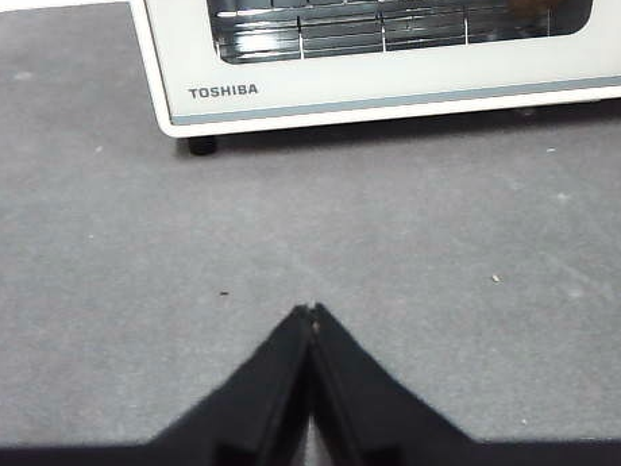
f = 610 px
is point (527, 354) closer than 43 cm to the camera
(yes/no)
yes

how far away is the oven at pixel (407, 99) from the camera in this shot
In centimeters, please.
37.8 cm

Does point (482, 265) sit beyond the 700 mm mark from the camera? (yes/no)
no

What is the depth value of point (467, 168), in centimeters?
37.5 cm

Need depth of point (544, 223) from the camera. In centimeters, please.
32.8 cm

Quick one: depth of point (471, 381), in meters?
0.252 m

